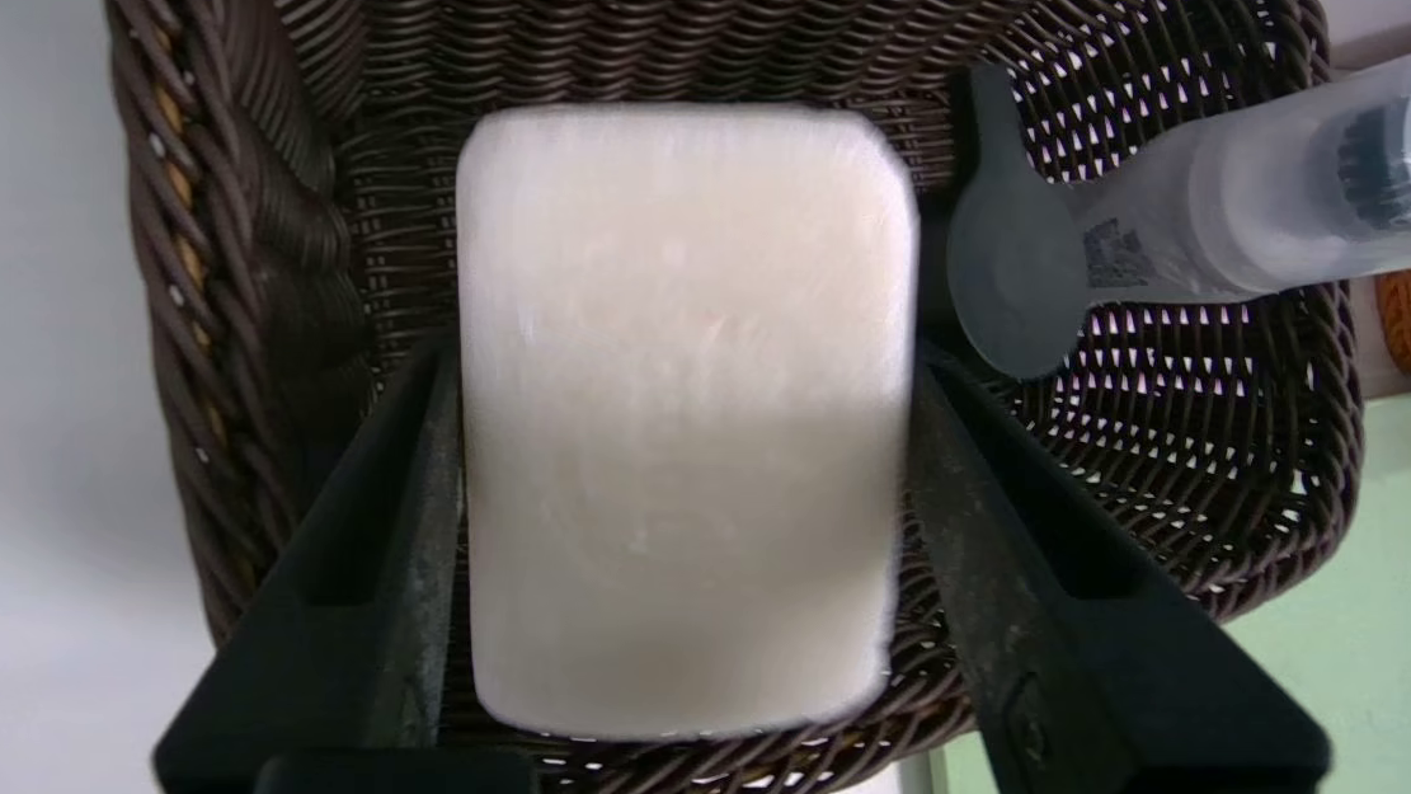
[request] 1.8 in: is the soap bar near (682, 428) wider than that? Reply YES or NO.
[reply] YES
